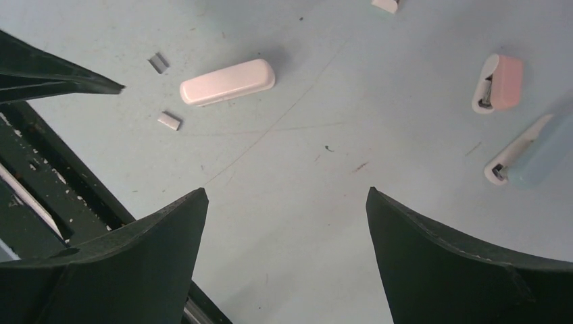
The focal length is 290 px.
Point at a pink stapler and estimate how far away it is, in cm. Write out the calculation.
Location: (498, 90)
Endpoints: (494, 109), (505, 56)
Size in the image = √((505 − 494)² + (109 − 56)²) = 54 px
True size ≈ 6.1 cm
Depth = focal length × true size ÷ size in the image = 290 × 6.1 ÷ 54 = 32.8 cm
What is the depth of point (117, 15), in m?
0.349
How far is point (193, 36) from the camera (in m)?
0.350
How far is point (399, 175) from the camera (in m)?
0.365
